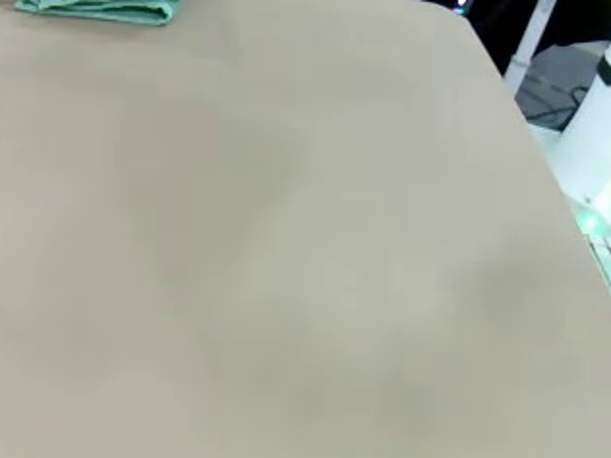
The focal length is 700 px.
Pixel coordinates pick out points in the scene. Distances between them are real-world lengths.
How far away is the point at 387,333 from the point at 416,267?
0.248 ft

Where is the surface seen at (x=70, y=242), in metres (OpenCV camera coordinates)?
(-0.153, 0.007, 0.440)

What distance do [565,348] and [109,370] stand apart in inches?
12.61

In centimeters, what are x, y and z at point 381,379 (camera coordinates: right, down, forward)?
(4.7, 9.1, 41.9)

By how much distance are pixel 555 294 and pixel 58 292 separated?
0.368 metres

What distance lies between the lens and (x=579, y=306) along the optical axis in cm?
52.4

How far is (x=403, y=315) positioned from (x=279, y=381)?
109 millimetres

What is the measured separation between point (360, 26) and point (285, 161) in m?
0.324

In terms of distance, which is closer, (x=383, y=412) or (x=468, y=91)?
(x=383, y=412)

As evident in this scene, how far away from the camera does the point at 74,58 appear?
0.619m

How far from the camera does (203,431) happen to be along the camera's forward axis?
360mm

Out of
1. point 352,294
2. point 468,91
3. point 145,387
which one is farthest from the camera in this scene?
point 468,91

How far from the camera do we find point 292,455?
0.364 m

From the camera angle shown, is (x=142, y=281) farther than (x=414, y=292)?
No

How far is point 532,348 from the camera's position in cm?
47.5

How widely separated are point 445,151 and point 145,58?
29.3 centimetres

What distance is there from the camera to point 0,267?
0.410 m

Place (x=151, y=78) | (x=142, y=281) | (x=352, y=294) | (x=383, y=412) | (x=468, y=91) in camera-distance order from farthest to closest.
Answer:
(x=468, y=91)
(x=151, y=78)
(x=352, y=294)
(x=142, y=281)
(x=383, y=412)

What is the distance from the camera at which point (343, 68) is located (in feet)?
2.352

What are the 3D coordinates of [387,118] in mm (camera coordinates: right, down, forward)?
(79, -105, 661)

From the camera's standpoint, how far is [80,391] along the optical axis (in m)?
0.357

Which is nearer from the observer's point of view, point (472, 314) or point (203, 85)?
point (472, 314)

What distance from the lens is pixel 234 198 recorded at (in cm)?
51.5
